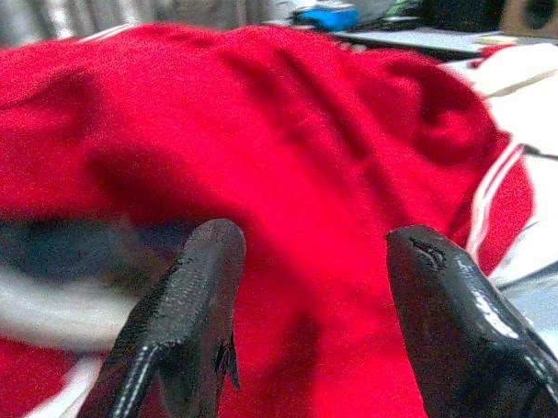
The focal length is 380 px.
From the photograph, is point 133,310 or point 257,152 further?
point 257,152

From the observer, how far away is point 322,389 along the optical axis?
0.14 meters

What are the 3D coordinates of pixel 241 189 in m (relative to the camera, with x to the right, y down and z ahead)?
(-0.013, -0.006, 0.129)

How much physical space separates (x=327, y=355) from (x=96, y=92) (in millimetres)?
127

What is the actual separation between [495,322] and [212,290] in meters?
0.05

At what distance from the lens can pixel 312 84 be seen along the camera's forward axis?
175 mm

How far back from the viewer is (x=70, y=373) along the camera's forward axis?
161 millimetres

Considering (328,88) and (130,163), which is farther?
(328,88)

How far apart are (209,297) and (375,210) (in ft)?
0.39

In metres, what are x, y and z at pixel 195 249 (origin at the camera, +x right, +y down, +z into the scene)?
(-0.018, 0.009, 0.078)

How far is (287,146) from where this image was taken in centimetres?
16.1

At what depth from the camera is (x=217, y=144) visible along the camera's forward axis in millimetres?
135

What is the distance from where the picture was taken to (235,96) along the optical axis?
158mm

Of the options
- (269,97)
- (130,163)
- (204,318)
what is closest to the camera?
(204,318)

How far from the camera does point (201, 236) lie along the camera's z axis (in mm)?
84

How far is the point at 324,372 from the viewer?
14.0cm

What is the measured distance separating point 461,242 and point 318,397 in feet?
0.33

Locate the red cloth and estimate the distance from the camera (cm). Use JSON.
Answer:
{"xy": [301, 167], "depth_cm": 15.9}
